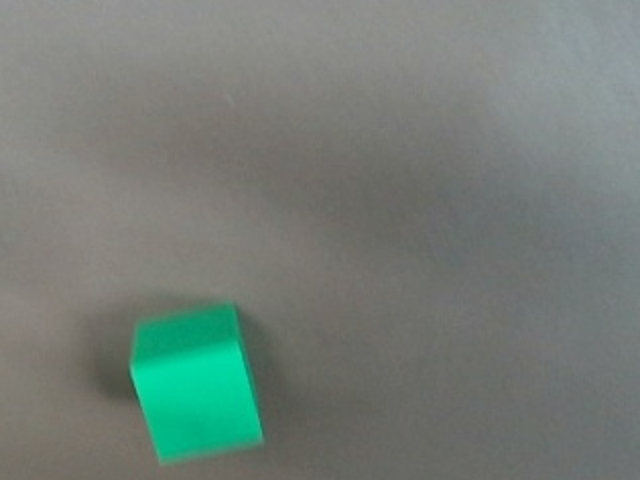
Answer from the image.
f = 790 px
Input: How far into the scene is the spot at pixel (189, 106), counting from the camera? Measure in meters.
Output: 0.24 meters
Input: How far are the spot at pixel (11, 35) and the spot at pixel (236, 352) from each other? Measure in meters.
Output: 0.11 meters
Input: Please tell me the depth of the spot at pixel (236, 352) as seen from the camera. Measure in meters.
Output: 0.22 meters
Input: Give me the depth of the spot at pixel (616, 403). Measure in meters.
Output: 0.29 meters
Input: The spot at pixel (480, 342) is how far from the spot at pixel (342, 478)? Measure in meters.
Output: 0.07 meters
Input: Does the camera see the spot at pixel (411, 253) from a shorter distance than the spot at pixel (11, 35)? (yes/no)
Output: No
Input: How much distance separates the camera from the spot at pixel (342, 478)? Measure in meters.
Output: 0.29 meters
Input: Distance, the spot at pixel (616, 403) to the spot at pixel (411, 253)? Measure in meters.
Output: 0.10 meters
